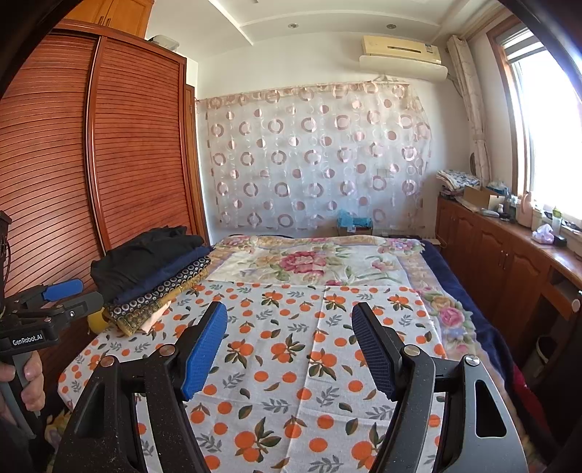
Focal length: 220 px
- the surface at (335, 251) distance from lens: 4 ft
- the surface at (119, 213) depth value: 2 ft
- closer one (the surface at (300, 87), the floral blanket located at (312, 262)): the floral blanket located at (312, 262)
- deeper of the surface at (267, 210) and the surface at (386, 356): the surface at (267, 210)
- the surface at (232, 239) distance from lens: 5 ft
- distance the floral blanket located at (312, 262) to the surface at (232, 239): 2 ft
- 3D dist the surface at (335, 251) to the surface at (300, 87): 5 ft
